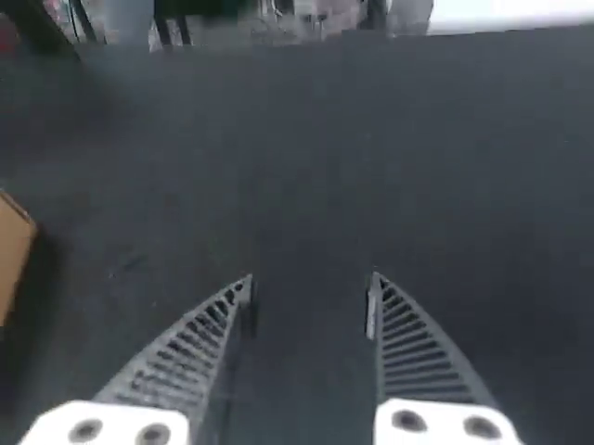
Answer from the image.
**depth of the desk located at (x=371, y=139)
No need to be exact.**
348 mm

**Need depth of point (x=416, y=401) from the camera. No need to be exact.**
83 mm

**Point (x=242, y=413) is less than 100 mm from camera, true?**
no

**What's the z-distance of point (x=264, y=55) from the camera? No need to be exact.**
405 mm

**Tell me the distance between point (x=416, y=401) and the desk located at (x=371, y=139). No need to be exact.**
287 mm

**For this image, determine the depth of point (x=362, y=306). No need to be exact.**
282 mm

**distance from point (x=322, y=207) to point (x=264, y=55)? No need to be exact.**
177 mm

